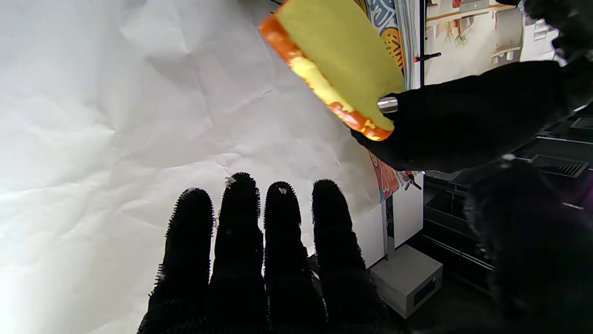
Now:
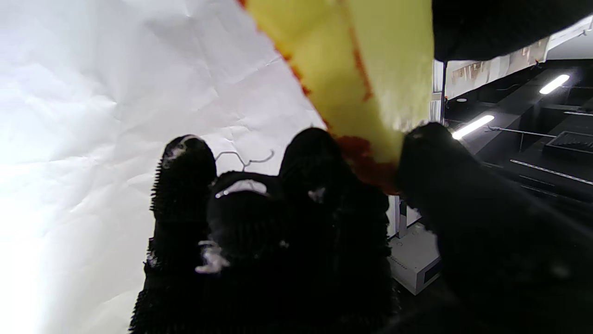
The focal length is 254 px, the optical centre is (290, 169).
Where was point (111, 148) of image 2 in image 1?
[107, 174]
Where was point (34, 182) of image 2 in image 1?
[29, 209]
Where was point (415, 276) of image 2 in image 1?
[404, 298]
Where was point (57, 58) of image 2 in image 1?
[61, 90]
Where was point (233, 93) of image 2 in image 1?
[227, 122]
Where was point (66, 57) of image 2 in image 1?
[70, 89]
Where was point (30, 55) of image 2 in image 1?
[36, 88]
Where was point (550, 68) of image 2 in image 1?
hidden
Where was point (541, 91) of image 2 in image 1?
hidden
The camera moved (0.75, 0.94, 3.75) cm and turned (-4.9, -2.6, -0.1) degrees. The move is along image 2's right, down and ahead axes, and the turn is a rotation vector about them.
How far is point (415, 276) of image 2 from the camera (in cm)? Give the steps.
Match in image 1: (404, 298)
Lens distortion: small
With the camera's turn undone = (404, 298) rotated by (4.9, 2.6, 0.1) degrees = (413, 274)
Parallax in x = 413 - 415 = -2 px, too small to triangulate
Estimated depth ~ 219.1 cm
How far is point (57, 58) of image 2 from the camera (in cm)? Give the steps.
Match in image 1: (61, 90)
Lens distortion: small
With the camera's turn undone = (61, 90) rotated by (4.9, 2.6, 0.1) degrees = (75, 69)
Parallax in x = 75 - 57 = 18 px
Pixels from centre = 75 - 290 = -215 px
Depth = (focal length * move right - pixels from centre * move ahead) / parallax = (254 * 0.75 - (-215) * 3.75) / 18 = (190.5 - (-806.25)) / 18 = 996.75 / 18 = 55.4 cm
